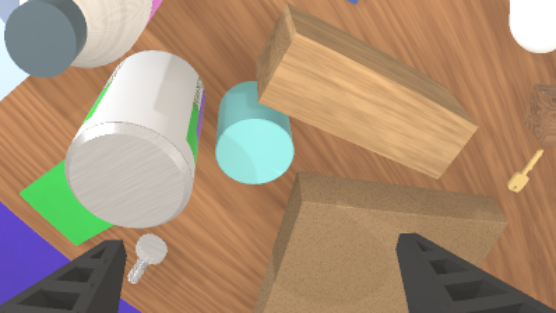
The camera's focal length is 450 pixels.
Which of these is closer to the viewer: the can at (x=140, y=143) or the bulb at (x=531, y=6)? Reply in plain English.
That would be the can.

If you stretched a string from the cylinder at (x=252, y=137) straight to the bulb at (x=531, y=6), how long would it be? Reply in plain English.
It's about 214 mm.

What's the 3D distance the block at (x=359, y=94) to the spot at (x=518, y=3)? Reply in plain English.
Just about 138 mm.

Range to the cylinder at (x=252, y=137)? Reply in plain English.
Somewhere near 287 mm.

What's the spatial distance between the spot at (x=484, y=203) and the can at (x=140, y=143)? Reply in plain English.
Roughly 323 mm in a straight line.

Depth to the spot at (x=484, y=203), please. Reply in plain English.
That's 398 mm.

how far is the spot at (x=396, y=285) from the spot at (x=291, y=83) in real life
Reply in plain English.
About 252 mm.

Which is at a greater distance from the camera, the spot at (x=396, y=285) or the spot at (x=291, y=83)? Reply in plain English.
The spot at (x=396, y=285) is the more distant one.

